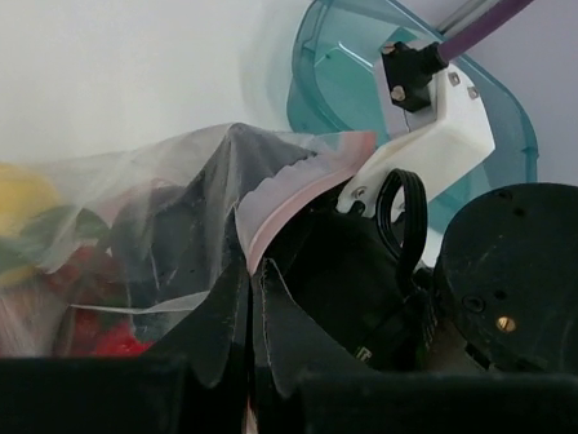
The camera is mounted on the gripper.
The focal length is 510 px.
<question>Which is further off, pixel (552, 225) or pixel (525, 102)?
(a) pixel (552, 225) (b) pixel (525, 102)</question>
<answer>(b) pixel (525, 102)</answer>
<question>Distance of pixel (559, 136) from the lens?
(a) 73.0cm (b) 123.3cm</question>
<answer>(a) 73.0cm</answer>
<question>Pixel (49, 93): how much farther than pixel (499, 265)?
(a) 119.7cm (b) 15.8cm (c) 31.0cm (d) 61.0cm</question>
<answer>(c) 31.0cm</answer>
